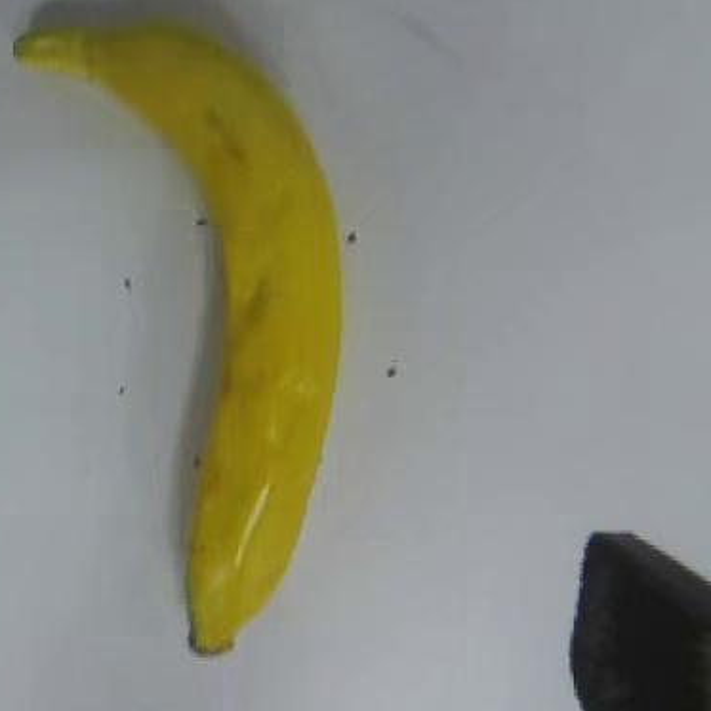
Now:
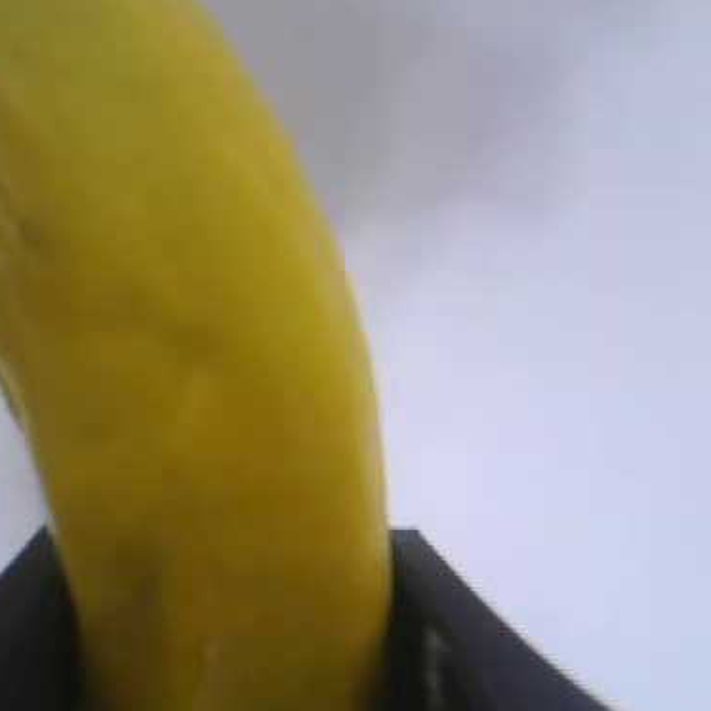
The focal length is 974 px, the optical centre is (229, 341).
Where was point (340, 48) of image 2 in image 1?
[378, 122]
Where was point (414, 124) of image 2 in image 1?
[413, 162]
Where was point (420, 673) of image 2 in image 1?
on the gripper
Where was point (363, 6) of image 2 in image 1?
[389, 104]
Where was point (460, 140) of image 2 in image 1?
[436, 172]
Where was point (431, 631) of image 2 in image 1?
on the gripper
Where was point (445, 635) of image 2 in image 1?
on the gripper
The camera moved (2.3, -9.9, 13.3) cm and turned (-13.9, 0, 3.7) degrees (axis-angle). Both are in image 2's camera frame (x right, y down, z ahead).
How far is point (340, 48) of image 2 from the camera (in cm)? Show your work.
In image 1: (378, 122)
Lens distortion: small
Corrected for the turn = (378, 122) rotated by (13.9, 0, -3.7) degrees = (368, -156)
Disparity in y = -156 - 48 = -204 px
Pixels from centre = -156 - 341 = -497 px
Depth = (focal length * move down - pixels from centre * move ahead) / disparity = (974 * (-9.9) - (-497) * 13.3) / (-204) = (-9642.6 - (-6610.1)) / (-204) = -3032.5 / (-204) = 14.9 cm
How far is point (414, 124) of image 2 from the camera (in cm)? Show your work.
In image 1: (413, 162)
Lens distortion: small
Corrected for the turn = (413, 162) rotated by (13.9, 0, -3.7) degrees = (407, -112)
Disparity in y = -112 - 124 = -236 px
Pixels from centre = -112 - 341 = -453 px
Depth = (focal length * move down - pixels from centre * move ahead) / disparity = (974 * (-9.9) - (-453) * 13.3) / (-236) = (-9642.6 - (-6024.9)) / (-236) = -3617.7 / (-236) = 15.3 cm
